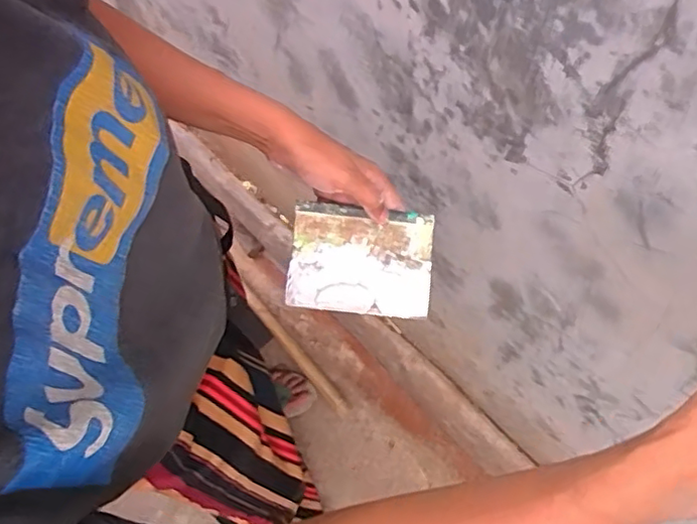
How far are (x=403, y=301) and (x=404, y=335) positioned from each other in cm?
75.3

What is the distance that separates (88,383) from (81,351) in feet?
0.051

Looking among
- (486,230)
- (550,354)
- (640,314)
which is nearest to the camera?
(640,314)

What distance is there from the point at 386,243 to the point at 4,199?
12.52 inches

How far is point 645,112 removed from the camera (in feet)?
1.306

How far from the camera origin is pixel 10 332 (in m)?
0.238

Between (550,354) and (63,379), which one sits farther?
(550,354)

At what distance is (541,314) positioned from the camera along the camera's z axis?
0.724m

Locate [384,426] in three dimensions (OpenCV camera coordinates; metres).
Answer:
(0.072, 0.334, 1.243)

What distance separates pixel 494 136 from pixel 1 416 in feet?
1.455

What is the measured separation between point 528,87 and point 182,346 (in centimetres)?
31.5

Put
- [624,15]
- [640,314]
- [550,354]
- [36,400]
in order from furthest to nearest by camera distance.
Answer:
[550,354]
[640,314]
[624,15]
[36,400]

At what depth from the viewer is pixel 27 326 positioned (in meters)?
0.250

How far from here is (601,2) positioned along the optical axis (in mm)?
365

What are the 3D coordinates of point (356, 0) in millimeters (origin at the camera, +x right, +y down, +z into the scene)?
(7, -237, 556)

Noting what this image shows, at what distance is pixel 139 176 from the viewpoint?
0.315m

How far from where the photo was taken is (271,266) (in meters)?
1.334

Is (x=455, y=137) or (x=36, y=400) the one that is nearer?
(x=36, y=400)

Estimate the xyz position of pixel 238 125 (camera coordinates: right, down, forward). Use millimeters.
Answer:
(-85, -106, 475)

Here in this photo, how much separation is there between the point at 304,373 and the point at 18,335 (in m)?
1.016

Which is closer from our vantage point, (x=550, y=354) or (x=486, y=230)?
(x=486, y=230)

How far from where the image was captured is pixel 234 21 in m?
0.802

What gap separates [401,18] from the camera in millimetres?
525
